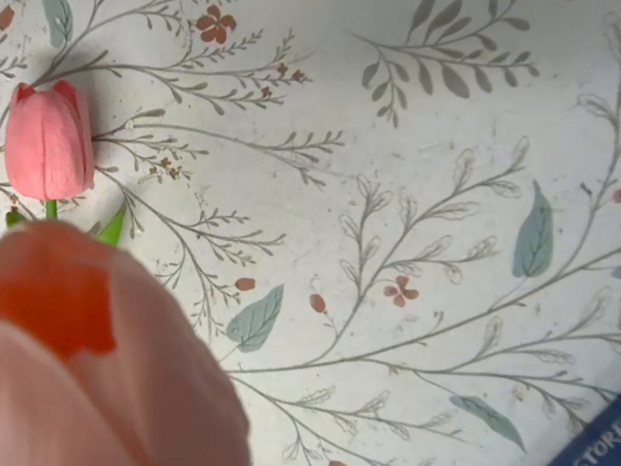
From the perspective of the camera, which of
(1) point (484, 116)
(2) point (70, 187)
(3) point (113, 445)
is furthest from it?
(1) point (484, 116)

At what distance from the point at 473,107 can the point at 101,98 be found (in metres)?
0.15

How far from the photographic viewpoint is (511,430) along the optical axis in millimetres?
243

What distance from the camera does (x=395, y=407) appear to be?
235 mm

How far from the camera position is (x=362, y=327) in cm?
22.6

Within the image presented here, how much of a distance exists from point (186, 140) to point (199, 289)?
0.201 ft

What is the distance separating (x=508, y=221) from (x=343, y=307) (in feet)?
0.23

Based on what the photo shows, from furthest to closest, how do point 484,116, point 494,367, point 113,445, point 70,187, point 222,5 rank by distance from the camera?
point 494,367 → point 484,116 → point 222,5 → point 70,187 → point 113,445

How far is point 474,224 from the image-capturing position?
223 mm

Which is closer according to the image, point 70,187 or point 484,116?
point 70,187

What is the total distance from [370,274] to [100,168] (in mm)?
122

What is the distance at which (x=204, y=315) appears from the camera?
8.51 inches

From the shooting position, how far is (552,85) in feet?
0.71

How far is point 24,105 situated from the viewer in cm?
15.9

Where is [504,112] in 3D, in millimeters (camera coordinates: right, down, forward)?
(68, -43, 216)

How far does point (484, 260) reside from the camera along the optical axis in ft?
0.74

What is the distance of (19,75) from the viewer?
0.603 feet

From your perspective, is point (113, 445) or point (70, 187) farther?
point (70, 187)

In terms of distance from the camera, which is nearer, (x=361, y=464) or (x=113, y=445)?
(x=113, y=445)

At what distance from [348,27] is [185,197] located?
90 millimetres

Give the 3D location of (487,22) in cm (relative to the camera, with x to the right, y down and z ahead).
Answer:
(6.1, -7.3, 20.8)

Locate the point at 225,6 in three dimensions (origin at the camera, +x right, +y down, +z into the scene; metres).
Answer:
(-0.034, -0.085, 0.192)

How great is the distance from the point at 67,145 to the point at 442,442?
0.20 metres
